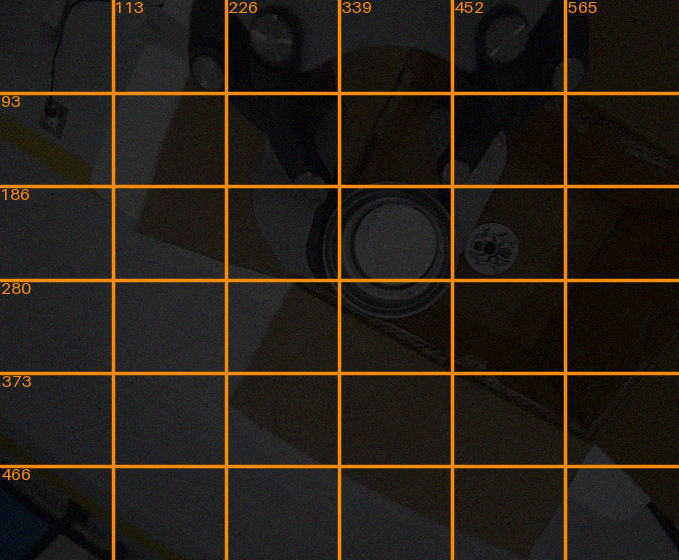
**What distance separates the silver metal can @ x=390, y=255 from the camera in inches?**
3.9 inches.

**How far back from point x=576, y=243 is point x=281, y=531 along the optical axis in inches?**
43.3 inches.

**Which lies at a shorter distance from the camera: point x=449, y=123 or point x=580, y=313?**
Point x=449, y=123.

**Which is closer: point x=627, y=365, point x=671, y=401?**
Point x=671, y=401.

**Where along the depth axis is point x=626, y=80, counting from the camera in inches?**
7.2 inches.

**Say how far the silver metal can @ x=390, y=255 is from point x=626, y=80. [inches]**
9.5 inches.

